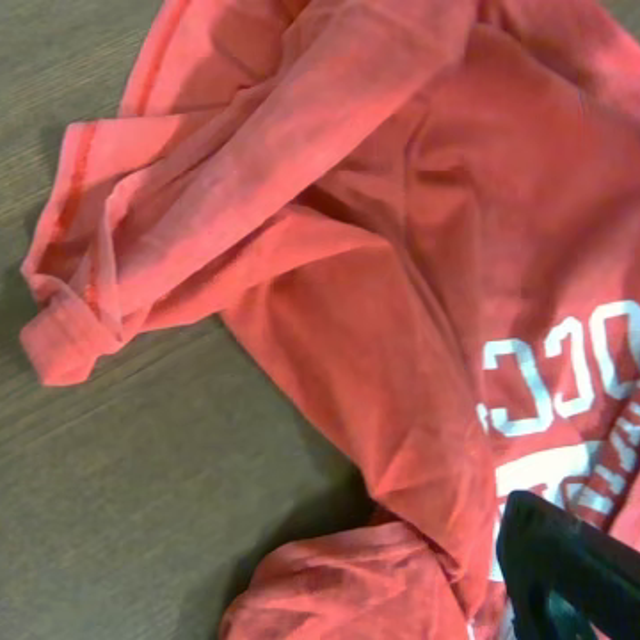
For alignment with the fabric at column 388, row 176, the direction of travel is right.
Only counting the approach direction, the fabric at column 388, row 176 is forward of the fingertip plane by 22 cm.
